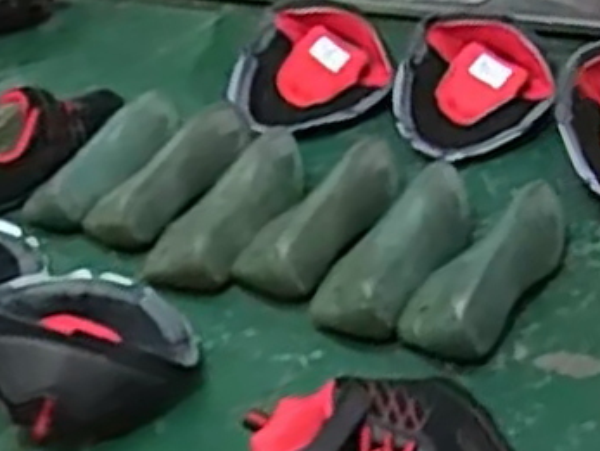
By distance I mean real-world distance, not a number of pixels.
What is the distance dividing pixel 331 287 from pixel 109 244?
231 mm

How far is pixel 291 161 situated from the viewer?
1.05 meters

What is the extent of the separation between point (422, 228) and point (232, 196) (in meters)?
0.17

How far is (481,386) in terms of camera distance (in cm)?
82.4

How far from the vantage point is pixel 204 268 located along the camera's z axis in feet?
3.16

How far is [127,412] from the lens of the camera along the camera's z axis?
834 mm

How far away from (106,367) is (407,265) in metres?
0.23

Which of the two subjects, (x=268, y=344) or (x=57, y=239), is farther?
(x=57, y=239)

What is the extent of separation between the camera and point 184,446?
81.3 cm

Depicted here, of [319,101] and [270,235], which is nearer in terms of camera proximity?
[270,235]

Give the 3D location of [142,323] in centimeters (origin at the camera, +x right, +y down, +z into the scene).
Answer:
(-12.2, 7.7, 95.6)

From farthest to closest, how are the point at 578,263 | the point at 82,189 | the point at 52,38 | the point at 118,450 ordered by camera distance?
the point at 52,38 > the point at 82,189 > the point at 578,263 > the point at 118,450

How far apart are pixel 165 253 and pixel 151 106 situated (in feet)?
0.70

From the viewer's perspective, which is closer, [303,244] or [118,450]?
[118,450]

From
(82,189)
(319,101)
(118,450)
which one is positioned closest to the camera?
(118,450)

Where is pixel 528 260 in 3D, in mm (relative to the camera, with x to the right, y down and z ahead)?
(167, 26, 866)

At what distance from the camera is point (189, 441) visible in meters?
0.82

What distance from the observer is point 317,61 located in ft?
3.97

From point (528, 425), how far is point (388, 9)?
2.442 feet

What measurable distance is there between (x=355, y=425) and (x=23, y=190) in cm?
53.0

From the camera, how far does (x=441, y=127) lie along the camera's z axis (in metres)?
1.13

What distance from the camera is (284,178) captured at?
3.434 ft

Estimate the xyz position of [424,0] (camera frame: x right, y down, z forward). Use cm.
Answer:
(14.6, -26.6, 139.7)
